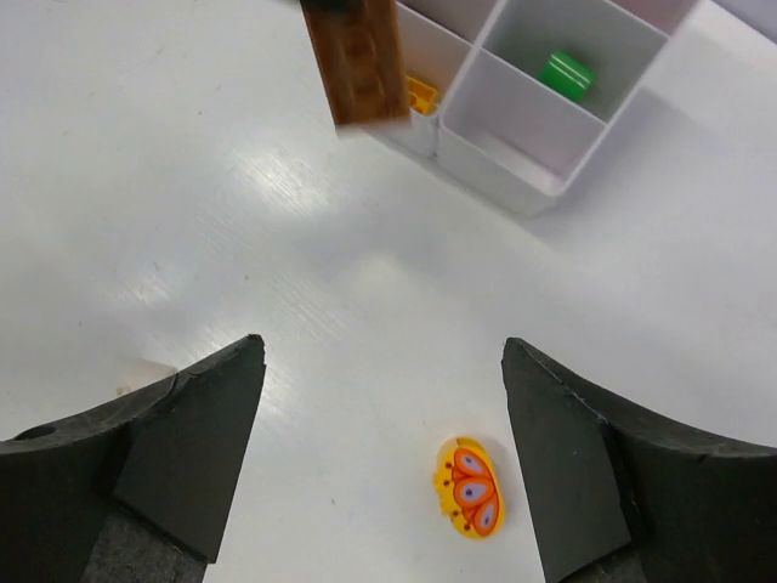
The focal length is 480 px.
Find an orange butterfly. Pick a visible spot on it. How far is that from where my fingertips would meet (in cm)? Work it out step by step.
Where the fingertips would meet: at (381, 348), depth ~ 14.9 cm
Orange butterfly: at (465, 479), depth ~ 32.5 cm
Forward = object depth - fingertip depth = 32.5 - 14.9 = 17.6 cm
Right of the fingertips ~ 5.1 cm
Down from the fingertips ~ 11.1 cm
Total distance = sqrt(forward**2 + right**2 + down**2) = sqrt(17.6**2 + 5.1**2 + 11.1**2) = 21.4 cm
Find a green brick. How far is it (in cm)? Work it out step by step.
Position in the image: (565, 75)
Edges: (546, 63), (587, 90)
Apparent size = sqrt((587 - 546)**2 + (90 - 63)**2) = 49 px
True size ~ 3.3 cm
Depth = focal length * true size / apparent size = 480 * 3.3 / 49 = 32.3 cm
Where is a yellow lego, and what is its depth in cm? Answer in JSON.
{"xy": [421, 94], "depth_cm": 36.9}
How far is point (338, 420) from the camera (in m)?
0.364
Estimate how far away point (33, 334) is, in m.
0.384
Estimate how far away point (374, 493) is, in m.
0.357
